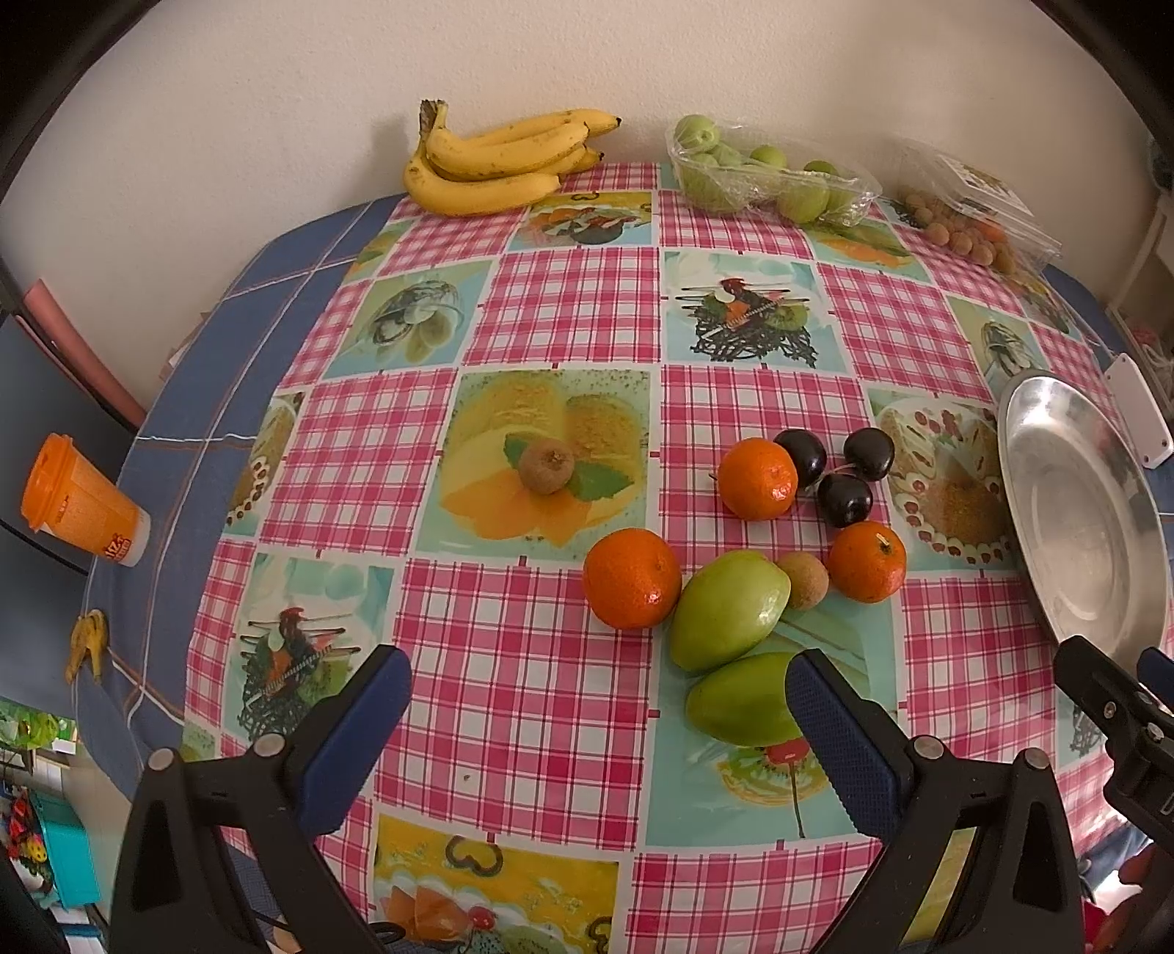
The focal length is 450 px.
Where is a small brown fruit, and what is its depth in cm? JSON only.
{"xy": [548, 461], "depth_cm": 20.1}
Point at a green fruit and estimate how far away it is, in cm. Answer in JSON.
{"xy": [731, 604], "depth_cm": 15.5}
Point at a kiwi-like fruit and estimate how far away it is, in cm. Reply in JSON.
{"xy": [808, 577], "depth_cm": 16.7}
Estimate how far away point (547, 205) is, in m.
0.35
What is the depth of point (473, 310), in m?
0.28
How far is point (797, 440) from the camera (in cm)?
19.4
